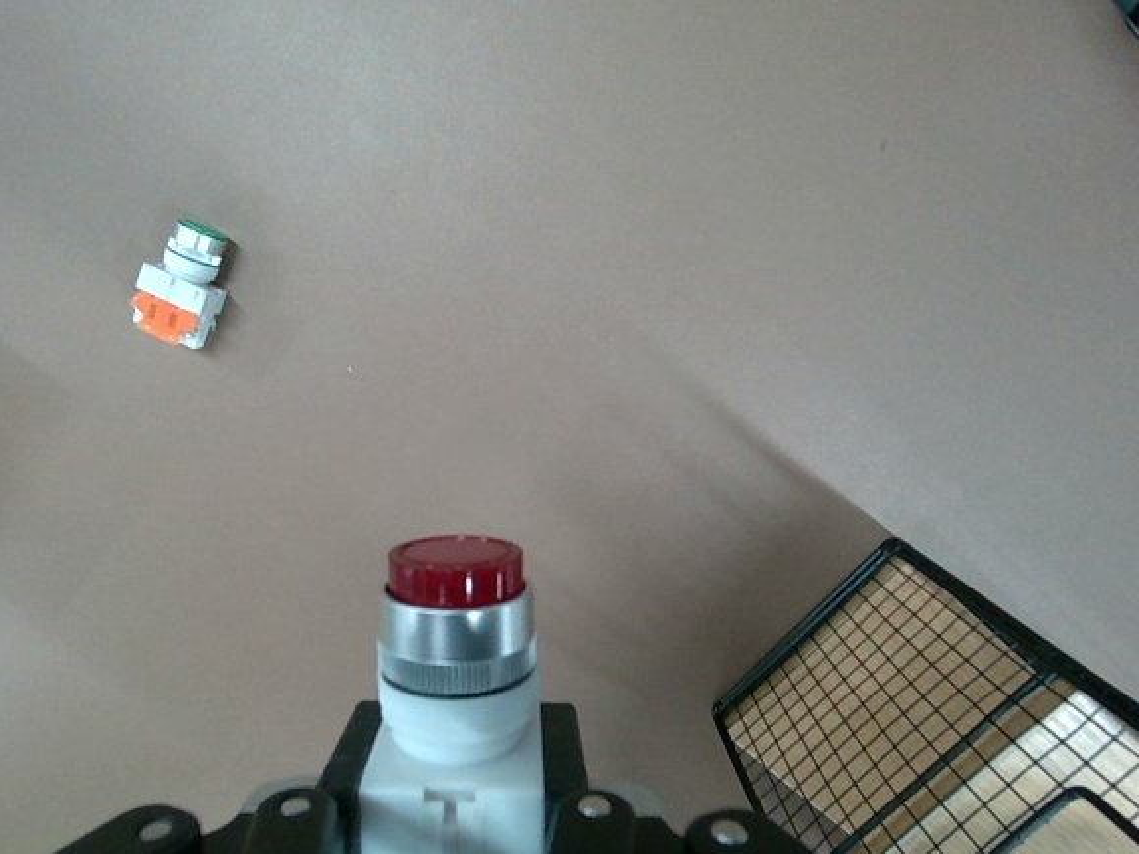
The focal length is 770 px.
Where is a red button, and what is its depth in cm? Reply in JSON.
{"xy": [454, 573], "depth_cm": 12.8}
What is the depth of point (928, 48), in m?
0.390
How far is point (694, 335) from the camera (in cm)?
43.1
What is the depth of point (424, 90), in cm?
40.2
